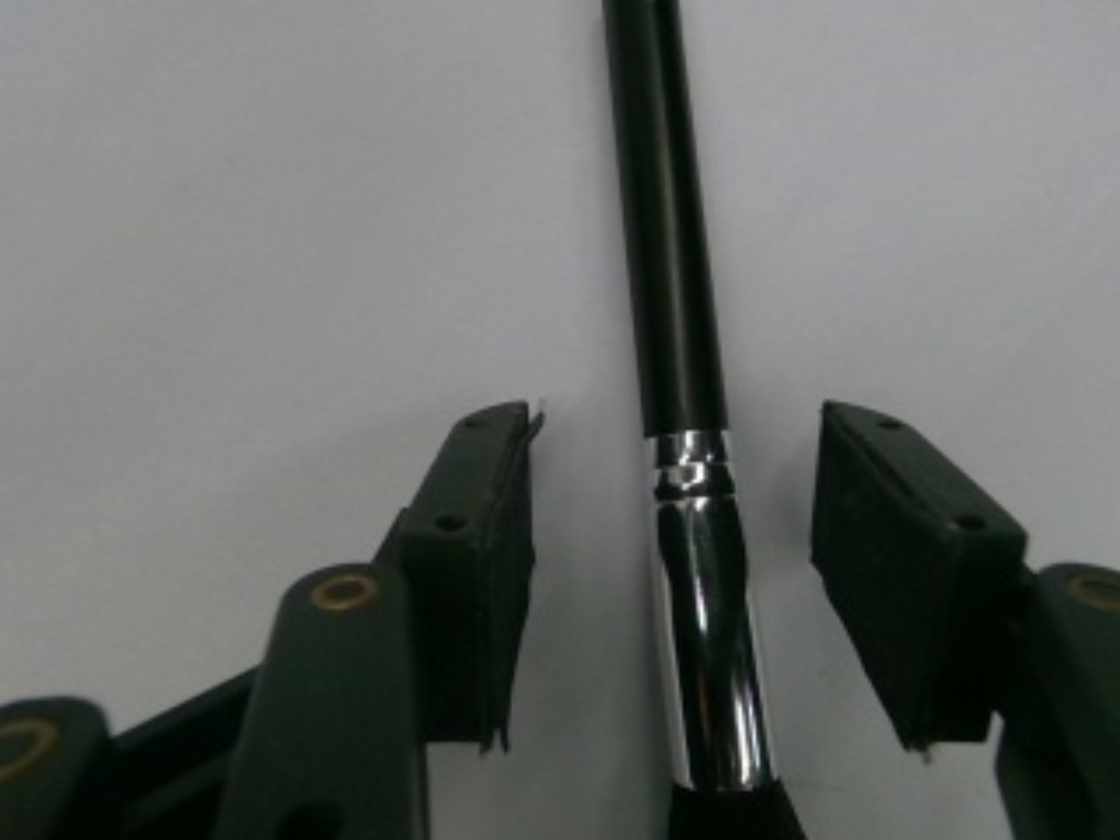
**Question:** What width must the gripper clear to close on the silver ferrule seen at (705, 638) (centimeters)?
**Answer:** about 1.0 centimeters

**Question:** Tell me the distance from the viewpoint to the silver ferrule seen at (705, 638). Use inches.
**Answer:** about 3.4 inches

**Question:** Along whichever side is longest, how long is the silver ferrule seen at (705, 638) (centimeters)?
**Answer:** about 4.0 centimeters

